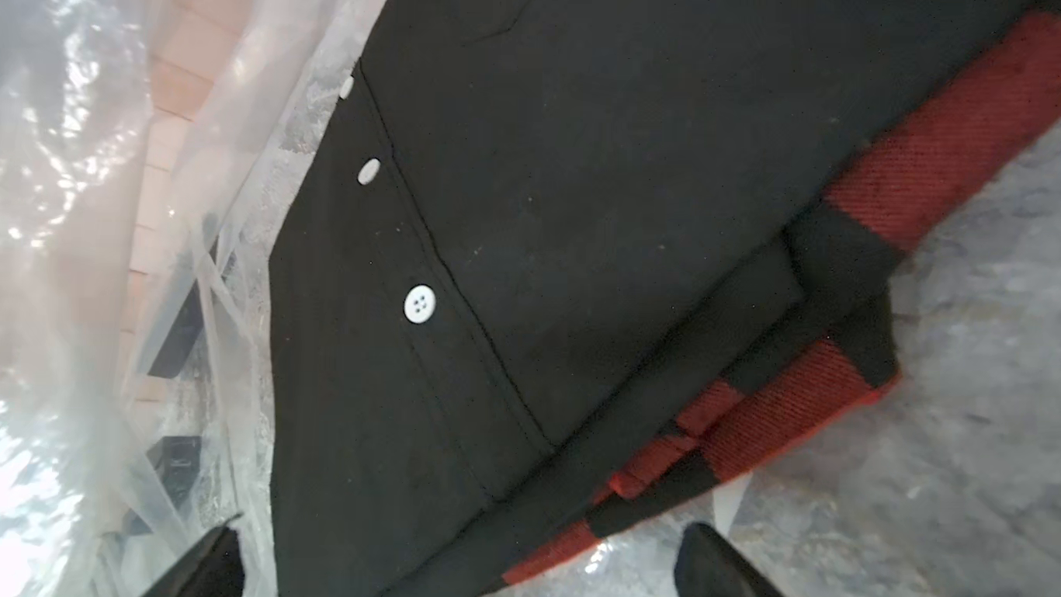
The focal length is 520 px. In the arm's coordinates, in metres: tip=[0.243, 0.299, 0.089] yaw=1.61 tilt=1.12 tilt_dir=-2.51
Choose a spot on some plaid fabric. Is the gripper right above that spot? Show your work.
Plaid fabric: at (956, 139)
Spot straight below the gripper: (649, 537)
Offset right in the picture ≈ 0.078 m
Offset up in the picture ≈ 0.071 m
Picture right, in the arm's axes = (cos(yaw), sin(yaw)) = (cos(1.61), sin(1.61)) = (-0.039, 0.999)
Picture up, in the arm's axes = (-sin(yaw), cos(yaw)) = (-0.999, -0.039)
Move = offset right × picture right + offset up × picture up = 0.078 × (-0.039, 0.999) + 0.071 × (-0.999, -0.039) = (-0.074, 0.075) m
Target = tip + move = (0.243, 0.299) + (-0.074, 0.075) = (0.169, 0.374) m
Length of the move = √((-0.074)² + 0.075²) = 0.105 m
Lined up (within 0.02 m)? 0.105 ≥ 0.02, so no
